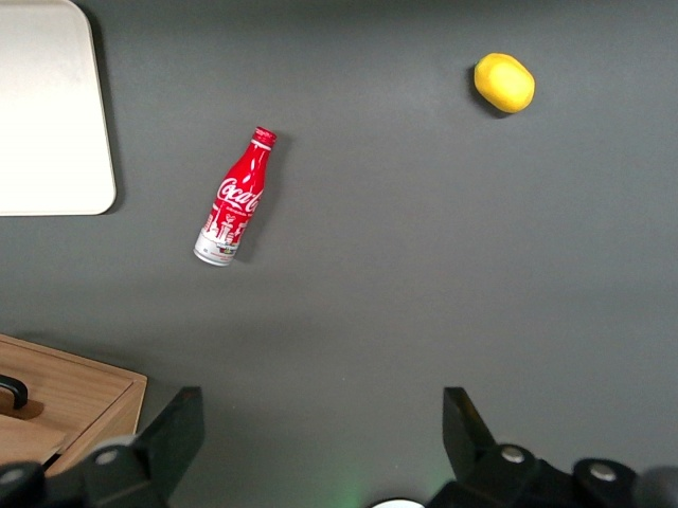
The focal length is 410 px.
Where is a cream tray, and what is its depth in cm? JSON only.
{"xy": [47, 105], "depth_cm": 53.3}
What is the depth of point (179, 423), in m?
0.122
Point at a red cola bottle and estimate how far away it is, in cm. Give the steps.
Location: (234, 198)
Edge pixels: (209, 263), (267, 130)
Size in pixels = √((267 − 209)² + (263 − 130)²) = 145 px
Physical size ≈ 19.6 cm
Depth = focal length × physical size / size in pixels = 410 × 19.6 / 145 = 55.4 cm
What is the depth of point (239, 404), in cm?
65.0
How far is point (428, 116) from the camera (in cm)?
54.3
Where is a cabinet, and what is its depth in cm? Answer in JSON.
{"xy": [64, 407], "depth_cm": 52.1}
